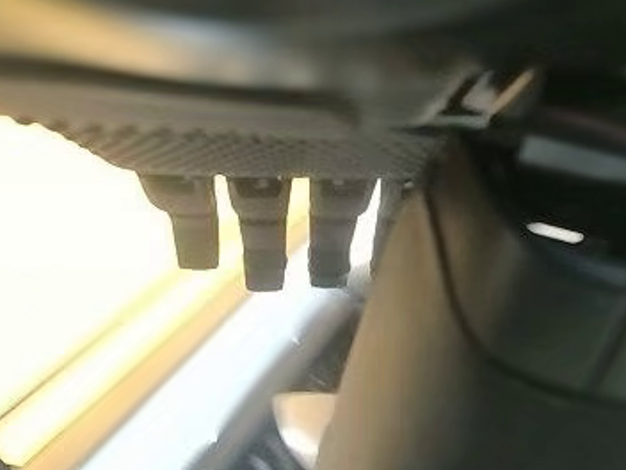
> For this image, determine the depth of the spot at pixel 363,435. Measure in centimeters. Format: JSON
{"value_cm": 7.2}
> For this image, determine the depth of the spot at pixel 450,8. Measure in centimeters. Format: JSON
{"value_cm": 5.2}
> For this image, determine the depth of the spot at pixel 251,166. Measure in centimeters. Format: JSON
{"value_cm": 8.4}
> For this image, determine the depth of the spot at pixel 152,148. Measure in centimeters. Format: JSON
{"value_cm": 8.0}
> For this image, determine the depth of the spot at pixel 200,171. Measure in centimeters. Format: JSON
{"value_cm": 8.7}
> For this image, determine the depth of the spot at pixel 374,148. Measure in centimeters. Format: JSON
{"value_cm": 7.5}
